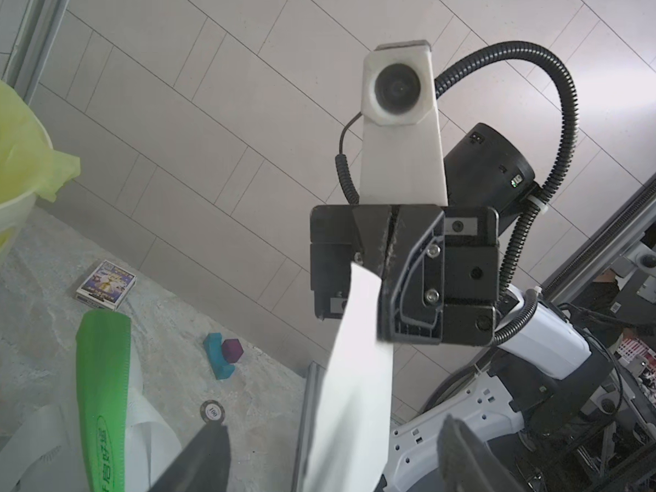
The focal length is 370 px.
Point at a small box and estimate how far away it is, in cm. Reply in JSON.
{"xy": [108, 284], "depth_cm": 60.5}
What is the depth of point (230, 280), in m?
0.76
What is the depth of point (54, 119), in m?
0.66
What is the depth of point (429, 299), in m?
0.19
